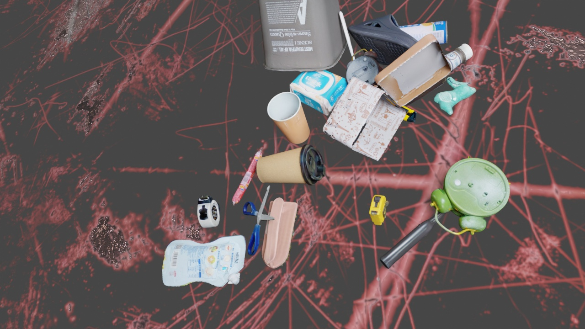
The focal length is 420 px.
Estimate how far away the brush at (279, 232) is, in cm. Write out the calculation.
Edges: (284, 201), (272, 268)
Physical size across the view ≈ 14.6 cm
Apparent size = √((284 − 272)² + (268 − 201)²) = 68 px
Depth = focal length × physical size / apparent size = 420 × 14.6 / 68 = 90.2 cm
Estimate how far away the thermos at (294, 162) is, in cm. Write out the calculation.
Edges: (258, 178), (323, 160)
Physical size across the view ≈ 15.3 cm
Apparent size = √((323 − 258)² + (178 − 160)²) = 67 px
Depth = focal length × physical size / apparent size = 420 × 15.3 / 67 = 95.9 cm
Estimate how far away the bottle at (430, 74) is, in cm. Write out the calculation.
Edges: (392, 102), (466, 43)
Physical size across the view ≈ 21.8 cm
Apparent size = √((466 − 392)² + (102 − 43)²) = 95 px
Depth = focal length × physical size / apparent size = 420 × 21.8 / 95 = 96.4 cm
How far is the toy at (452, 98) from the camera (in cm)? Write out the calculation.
Edges: (466, 82), (444, 111)
Physical size across the view ≈ 8.2 cm
Apparent size = √((466 − 444)² + (111 − 82)²) = 36 px
Depth = focal length × physical size / apparent size = 420 × 8.2 / 36 = 95.7 cm
